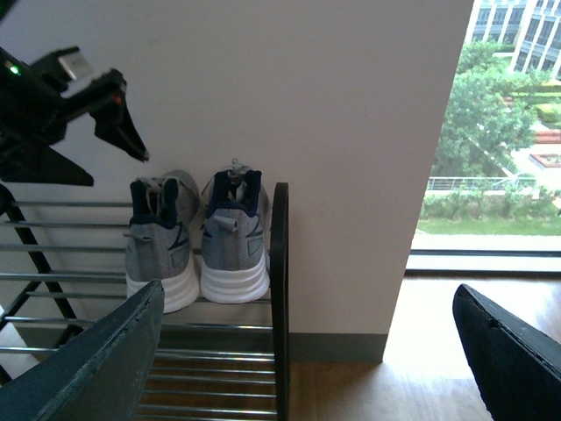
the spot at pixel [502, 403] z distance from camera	0.08 metres
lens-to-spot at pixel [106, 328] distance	0.08 metres
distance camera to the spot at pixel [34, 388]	0.06 metres
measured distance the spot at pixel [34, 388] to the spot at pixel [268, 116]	0.51 metres
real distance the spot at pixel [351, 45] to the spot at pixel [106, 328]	0.50 metres
